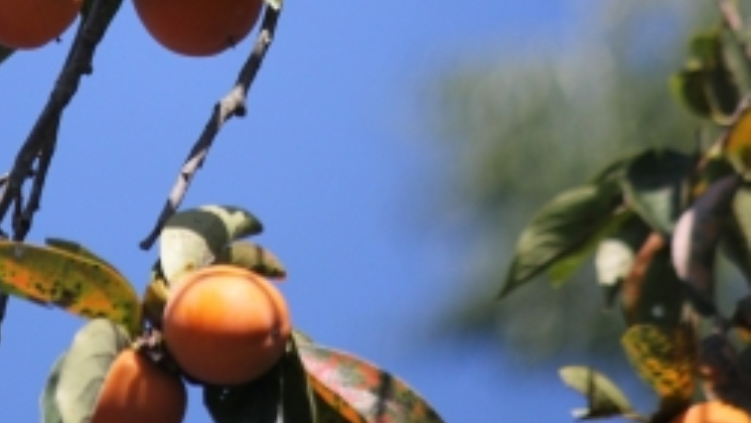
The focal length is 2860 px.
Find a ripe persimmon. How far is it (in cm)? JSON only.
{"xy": [225, 326], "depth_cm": 139.1}
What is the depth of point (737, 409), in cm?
152.6
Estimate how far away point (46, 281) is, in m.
1.420
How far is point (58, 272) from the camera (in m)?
1.418
